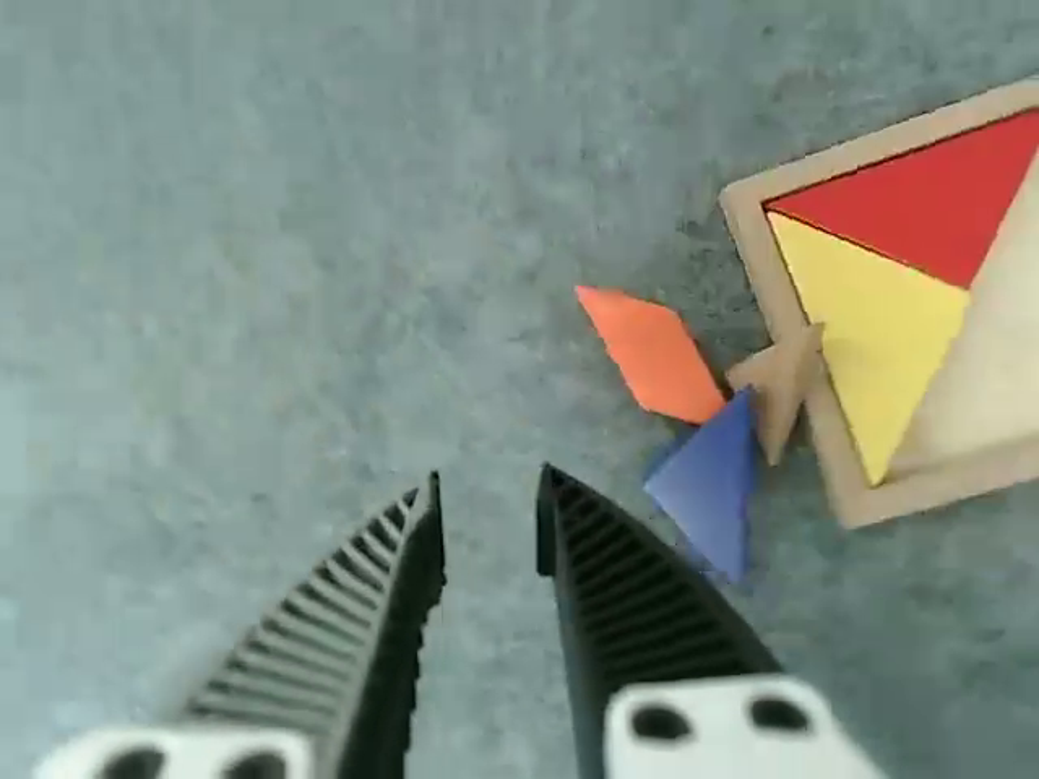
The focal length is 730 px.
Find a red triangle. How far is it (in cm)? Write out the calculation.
Pixel: (932, 195)
Endpoints: (900, 155), (943, 279)
Size in the image = sqrt((943 - 900)**2 + (279 - 155)**2) = 131 px
Actual size ~ 4.4 cm
Distance from the camera = focal length * actual size / size in the image = 730 * 4.4 / 131 = 24.5 cm
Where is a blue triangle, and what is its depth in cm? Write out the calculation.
Pixel: (710, 479)
Endpoints: (645, 481), (753, 486)
Size in the image = sqrt((753 - 645)**2 + (486 - 481)**2) = 108 px
Actual size ~ 3.4 cm
Distance from the camera = focal length * actual size / size in the image = 730 * 3.4 / 108 = 23.0 cm
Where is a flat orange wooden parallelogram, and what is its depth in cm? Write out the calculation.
Pixel: (651, 351)
Endpoints: (619, 290), (693, 424)
Size in the image = sqrt((693 - 619)**2 + (424 - 290)**2) = 153 px
Actual size ~ 5.0 cm
Distance from the camera = focal length * actual size / size in the image = 730 * 5.0 / 153 = 23.9 cm
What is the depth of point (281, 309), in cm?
27.7
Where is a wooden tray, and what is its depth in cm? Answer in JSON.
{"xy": [877, 148], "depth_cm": 24.5}
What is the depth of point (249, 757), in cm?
7.0
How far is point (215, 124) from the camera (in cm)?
29.8
